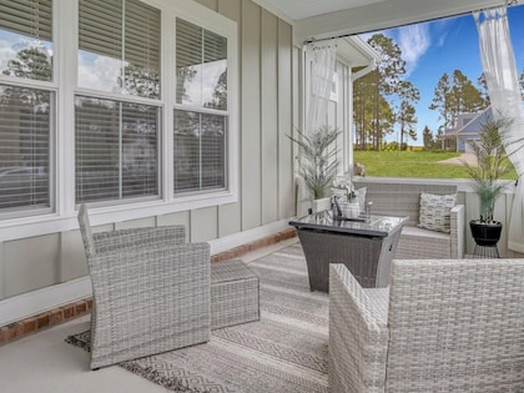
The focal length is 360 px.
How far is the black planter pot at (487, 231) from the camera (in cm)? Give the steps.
Endpoints: (469, 229), (502, 229)
True span ≈ 35.3 cm
Span in pixels = 502 − 469 = 33 px
Depth = focal length × true span / span in pixels = 360 × 35.3 / 33 = 385.1 cm
